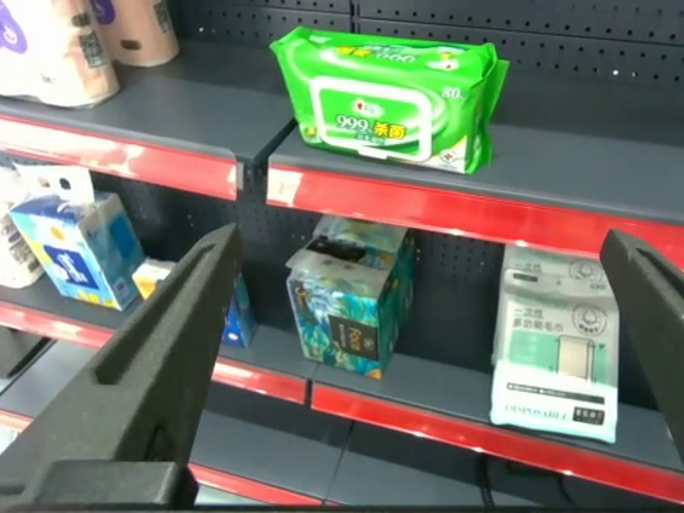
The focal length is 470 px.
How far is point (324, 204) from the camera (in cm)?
44.3
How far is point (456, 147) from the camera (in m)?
0.412
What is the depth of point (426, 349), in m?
0.756
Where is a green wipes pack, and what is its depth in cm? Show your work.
Pixel: (389, 104)
Endpoints: (288, 92), (494, 110)
Apparent size = sqrt((494 - 288)^2 + (110 - 92)^2) = 207 px
Actual size ≈ 18.6 cm
Depth = focal length * actual size / apparent size = 470 * 18.6 / 207 = 42.2 cm
